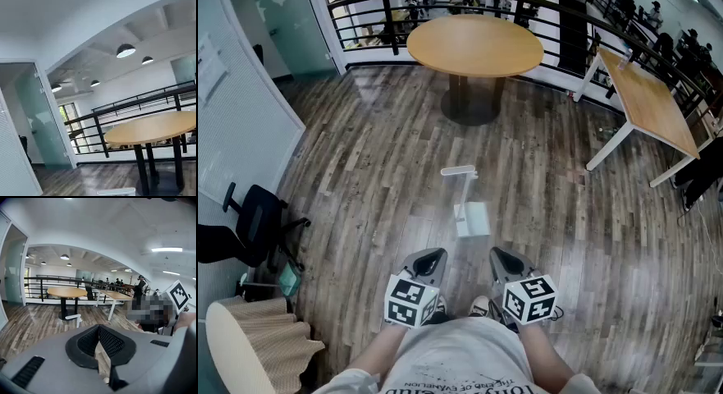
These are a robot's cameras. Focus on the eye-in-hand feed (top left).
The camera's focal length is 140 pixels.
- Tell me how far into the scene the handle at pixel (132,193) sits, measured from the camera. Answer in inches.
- 15in
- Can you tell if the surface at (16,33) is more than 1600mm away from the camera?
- Yes
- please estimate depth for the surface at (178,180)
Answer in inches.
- 51in
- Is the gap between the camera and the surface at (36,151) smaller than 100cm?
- No
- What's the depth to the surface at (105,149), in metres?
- 2.52m
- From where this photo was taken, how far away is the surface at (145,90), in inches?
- 300in
